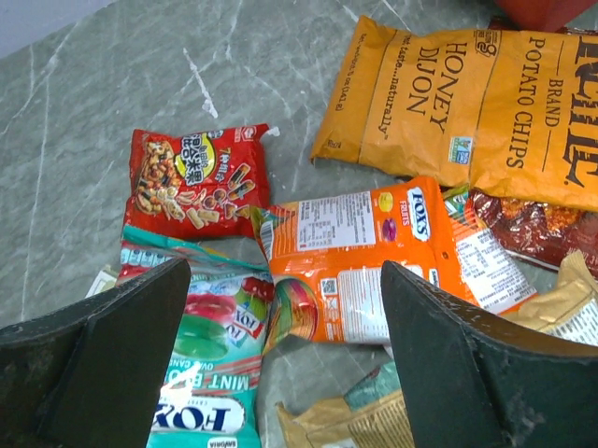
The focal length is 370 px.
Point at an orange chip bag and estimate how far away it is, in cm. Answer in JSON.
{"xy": [327, 246], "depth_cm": 27.9}
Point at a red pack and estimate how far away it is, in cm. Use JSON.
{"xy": [196, 182], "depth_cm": 33.3}
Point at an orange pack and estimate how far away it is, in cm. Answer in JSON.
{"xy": [491, 109], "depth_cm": 31.9}
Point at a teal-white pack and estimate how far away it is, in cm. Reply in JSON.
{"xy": [206, 403], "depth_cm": 26.9}
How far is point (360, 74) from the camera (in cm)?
33.5
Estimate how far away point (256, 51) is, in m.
0.403
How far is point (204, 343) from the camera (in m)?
0.272
